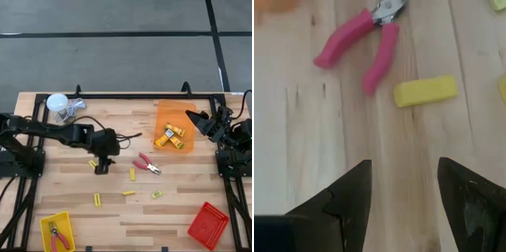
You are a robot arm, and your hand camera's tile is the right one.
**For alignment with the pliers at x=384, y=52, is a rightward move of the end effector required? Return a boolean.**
false

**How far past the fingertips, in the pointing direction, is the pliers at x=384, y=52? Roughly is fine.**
5 inches

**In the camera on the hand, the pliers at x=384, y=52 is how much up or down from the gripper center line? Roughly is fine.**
up by 2 inches

